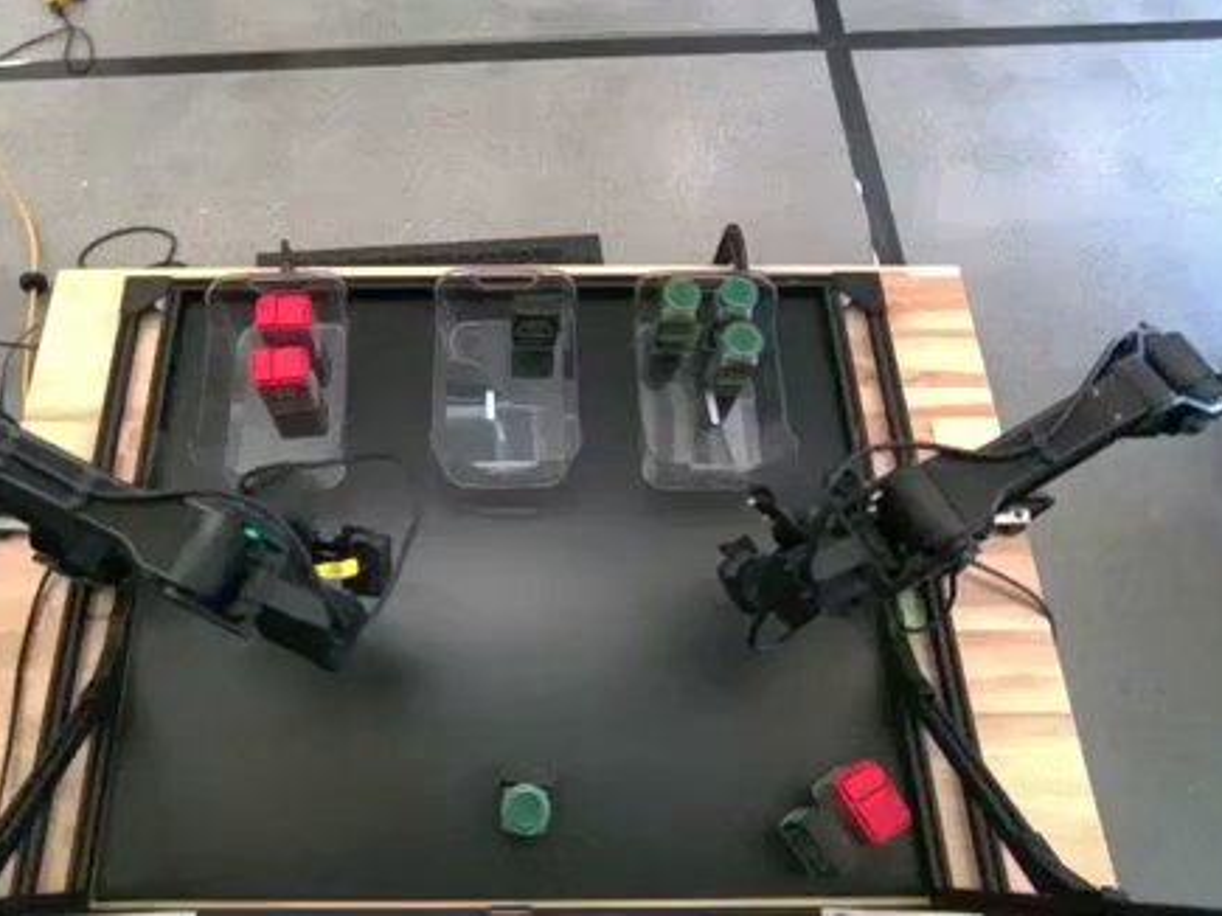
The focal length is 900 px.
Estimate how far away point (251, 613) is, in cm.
67.3
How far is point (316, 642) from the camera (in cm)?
67.2
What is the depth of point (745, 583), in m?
0.816
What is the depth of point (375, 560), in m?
0.778
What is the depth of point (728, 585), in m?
0.830
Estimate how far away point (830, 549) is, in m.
0.729
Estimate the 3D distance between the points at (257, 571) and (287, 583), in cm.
2.7
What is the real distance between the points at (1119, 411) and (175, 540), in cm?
70.9
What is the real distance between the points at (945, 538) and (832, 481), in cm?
19.3
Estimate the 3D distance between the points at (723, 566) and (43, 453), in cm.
57.8
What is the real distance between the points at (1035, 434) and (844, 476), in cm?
19.9
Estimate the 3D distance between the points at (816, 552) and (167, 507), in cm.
50.7
